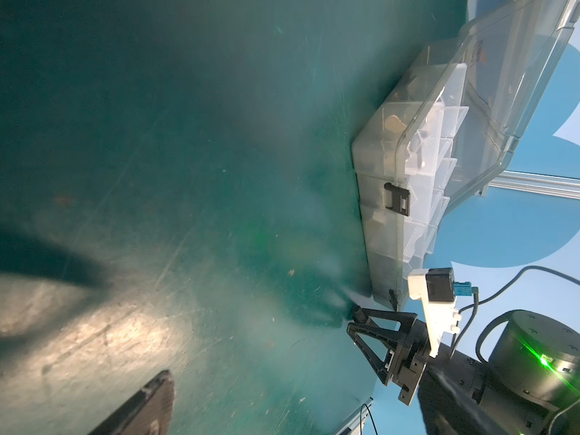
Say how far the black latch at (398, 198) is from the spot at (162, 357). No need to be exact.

203 mm

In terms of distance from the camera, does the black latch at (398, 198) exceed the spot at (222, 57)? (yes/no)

yes

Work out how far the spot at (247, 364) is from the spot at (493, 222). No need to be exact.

758 mm

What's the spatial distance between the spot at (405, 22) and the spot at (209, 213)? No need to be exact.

248 mm

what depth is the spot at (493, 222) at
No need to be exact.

650 mm

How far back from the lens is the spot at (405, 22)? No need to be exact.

229 mm

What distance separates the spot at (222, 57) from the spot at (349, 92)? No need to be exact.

114 mm

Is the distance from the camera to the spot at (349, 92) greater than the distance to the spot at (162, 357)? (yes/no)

yes

